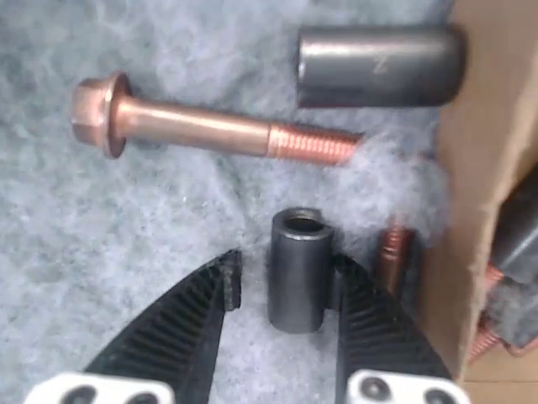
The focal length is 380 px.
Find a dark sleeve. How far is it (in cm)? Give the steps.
Location: (298, 269)
Edge pixels: (302, 207), (302, 332)
Span in pixels = 332 - 207 = 125 px
Actual span ≈ 3.8 cm
Distance = focal length * actual span / span in pixels = 380 * 3.8 / 125 = 11.6 cm
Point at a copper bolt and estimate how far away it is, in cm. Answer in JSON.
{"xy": [211, 126], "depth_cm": 9.7}
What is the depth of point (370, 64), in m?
0.086
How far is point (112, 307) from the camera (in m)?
0.128
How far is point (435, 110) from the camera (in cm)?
10.3
